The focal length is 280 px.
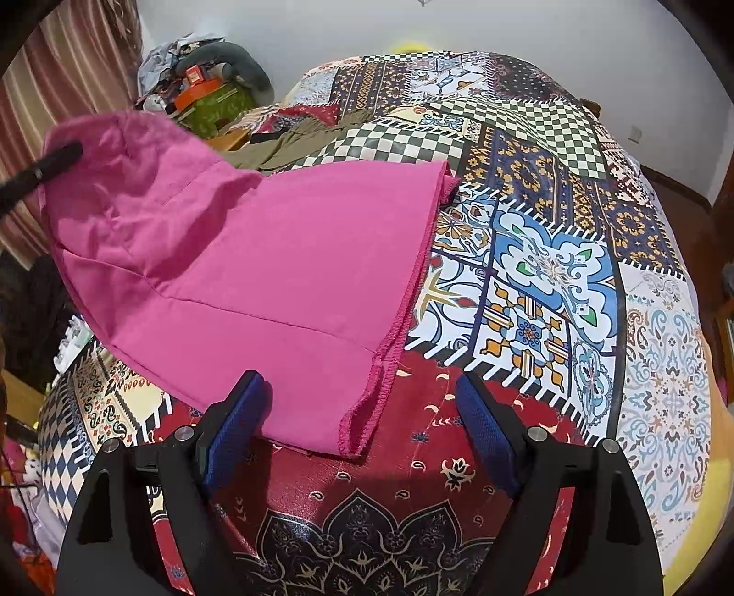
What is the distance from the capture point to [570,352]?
0.136 m

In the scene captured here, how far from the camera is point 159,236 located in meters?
0.156

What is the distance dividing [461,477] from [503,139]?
34.3cm

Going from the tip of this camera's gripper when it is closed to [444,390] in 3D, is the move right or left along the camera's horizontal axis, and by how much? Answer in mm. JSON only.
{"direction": "right", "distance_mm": 35}

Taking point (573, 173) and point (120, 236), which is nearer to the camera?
point (120, 236)

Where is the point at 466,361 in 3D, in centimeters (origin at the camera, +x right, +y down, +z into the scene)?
(5.0, 2.7, 12.3)

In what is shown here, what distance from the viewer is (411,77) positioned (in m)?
0.505

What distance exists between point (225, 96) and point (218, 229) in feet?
5.332

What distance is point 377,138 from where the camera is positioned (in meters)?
0.270

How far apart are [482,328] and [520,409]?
0.046m

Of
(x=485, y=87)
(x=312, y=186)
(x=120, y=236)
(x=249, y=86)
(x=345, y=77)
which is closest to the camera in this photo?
(x=120, y=236)

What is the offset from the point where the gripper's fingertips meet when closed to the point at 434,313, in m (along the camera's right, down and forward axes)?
(0.038, -0.032, 0.014)

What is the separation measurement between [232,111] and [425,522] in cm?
182.2

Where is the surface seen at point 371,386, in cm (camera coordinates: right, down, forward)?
(0.5, 3.2, 10.8)

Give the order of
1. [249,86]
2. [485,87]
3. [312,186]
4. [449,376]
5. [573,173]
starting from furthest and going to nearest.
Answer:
[249,86]
[485,87]
[573,173]
[312,186]
[449,376]

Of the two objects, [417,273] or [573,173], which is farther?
[573,173]

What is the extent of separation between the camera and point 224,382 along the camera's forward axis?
0.367 feet

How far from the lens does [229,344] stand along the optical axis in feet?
0.413

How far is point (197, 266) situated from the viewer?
0.554 ft

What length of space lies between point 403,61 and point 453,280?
721 mm

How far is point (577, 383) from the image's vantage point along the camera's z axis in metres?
0.125

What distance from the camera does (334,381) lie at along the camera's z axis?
4.36 inches

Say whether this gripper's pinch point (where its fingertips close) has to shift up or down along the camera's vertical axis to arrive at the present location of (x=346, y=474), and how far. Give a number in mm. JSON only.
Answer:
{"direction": "down", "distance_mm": 25}

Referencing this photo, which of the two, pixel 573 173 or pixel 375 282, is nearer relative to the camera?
pixel 375 282

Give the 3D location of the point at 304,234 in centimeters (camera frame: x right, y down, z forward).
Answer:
(-3.4, -4.4, 17.2)

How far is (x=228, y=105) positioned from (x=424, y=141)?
5.140ft

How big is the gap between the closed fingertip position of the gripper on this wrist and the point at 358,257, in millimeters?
68
